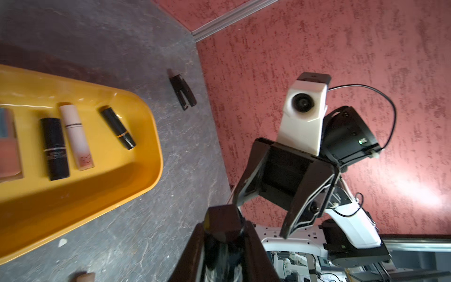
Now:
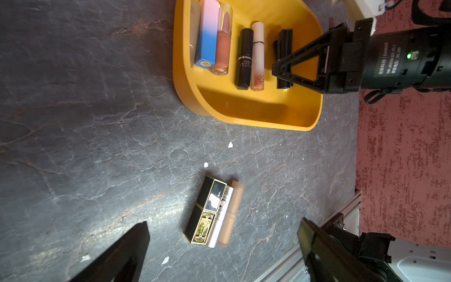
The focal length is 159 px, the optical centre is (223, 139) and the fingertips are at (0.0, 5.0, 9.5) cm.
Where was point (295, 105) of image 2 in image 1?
[144, 159]
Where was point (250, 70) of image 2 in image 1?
[65, 158]
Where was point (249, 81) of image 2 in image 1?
[66, 171]
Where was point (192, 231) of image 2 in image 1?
out of view
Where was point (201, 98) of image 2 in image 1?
out of view
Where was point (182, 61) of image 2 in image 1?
out of view
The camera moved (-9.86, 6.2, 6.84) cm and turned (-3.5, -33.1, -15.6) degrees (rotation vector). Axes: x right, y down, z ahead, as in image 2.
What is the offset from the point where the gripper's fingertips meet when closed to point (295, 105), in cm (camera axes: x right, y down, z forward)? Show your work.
In image 1: (144, 159)
Lens distortion: small
With the camera's turn undone = (144, 159) rotated by (3.5, 33.1, 15.6) degrees = (240, 140)
Shift in x = 240 - 295 = -55 px
Pixels from centre = 240 - 223 = 17 px
Depth = (focal length * move right - pixels from centre * move ahead) / shift = (159 * (-9.86) - 17 * 6.84) / (-55) = (-1567.74 - 116.28) / (-55) = -1684.02 / (-55) = 30.6 cm
Right of the camera ≈ 13.9 cm
Down from the camera ≈ -6.2 cm
Offset = (right, down, depth) - fingertips = (13.9, -6.2, 30.6) - (0.0, 5.0, 9.5) = (13.9, -11.2, 21.1) cm
Between the fingers? no
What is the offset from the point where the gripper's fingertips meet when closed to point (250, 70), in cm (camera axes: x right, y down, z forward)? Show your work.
In image 1: (65, 158)
Lens distortion: small
With the camera's turn undone = (65, 158) rotated by (3.5, 33.1, 15.6) degrees = (191, 123)
Shift in x = 191 - 250 = -59 px
Pixels from centre = 191 - 223 = -32 px
Depth = (focal length * move right - pixels from centre * move ahead) / shift = (159 * (-9.86) - (-32) * 6.84) / (-59) = (-1567.74 - (-218.88)) / (-59) = -1348.86 / (-59) = 22.9 cm
Right of the camera ≈ 3.9 cm
Down from the camera ≈ -9.4 cm
Offset = (right, down, depth) - fingertips = (3.9, -9.4, 22.9) - (0.0, 5.0, 9.5) = (3.9, -14.4, 13.4) cm
Between the fingers? no
